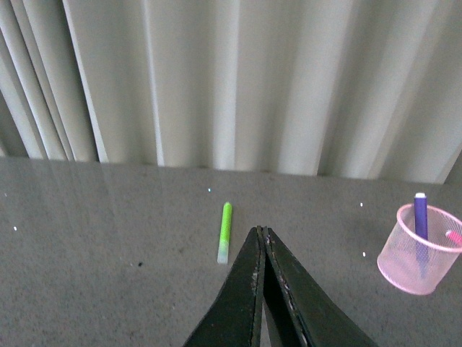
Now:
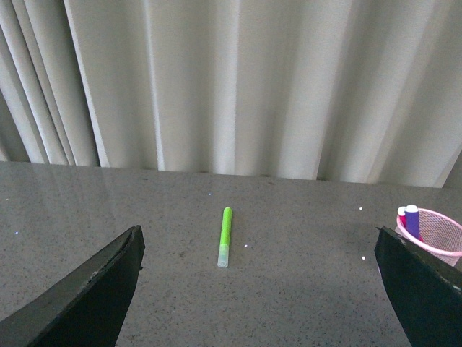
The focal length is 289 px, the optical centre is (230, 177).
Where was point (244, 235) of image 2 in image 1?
[244, 231]
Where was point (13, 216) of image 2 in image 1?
[11, 212]
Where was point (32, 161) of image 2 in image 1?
[30, 157]
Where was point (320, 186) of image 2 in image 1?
[320, 181]
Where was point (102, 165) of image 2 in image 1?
[101, 161]
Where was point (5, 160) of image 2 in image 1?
[4, 155]
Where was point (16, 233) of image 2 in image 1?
[15, 228]
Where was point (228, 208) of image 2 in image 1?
[228, 204]
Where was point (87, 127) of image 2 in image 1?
[86, 122]
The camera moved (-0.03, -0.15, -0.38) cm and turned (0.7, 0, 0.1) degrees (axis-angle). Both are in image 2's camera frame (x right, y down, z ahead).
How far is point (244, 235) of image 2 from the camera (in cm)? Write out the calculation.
Match in image 1: (244, 231)
Lens distortion: small
Corrected for the turn = (244, 231) rotated by (-0.7, 0, -0.1) degrees = (244, 235)
Parallax in x = 244 − 244 = 0 px, too small to triangulate
Depth by eye ≈ 50.0 cm
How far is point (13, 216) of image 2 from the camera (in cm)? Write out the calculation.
Match in image 1: (11, 212)
Lens distortion: small
Corrected for the turn = (11, 212) rotated by (-0.7, 0, -0.1) degrees = (11, 216)
Parallax in x = 11 − 13 = -2 px, too small to triangulate
Depth by eye ≈ 52.1 cm
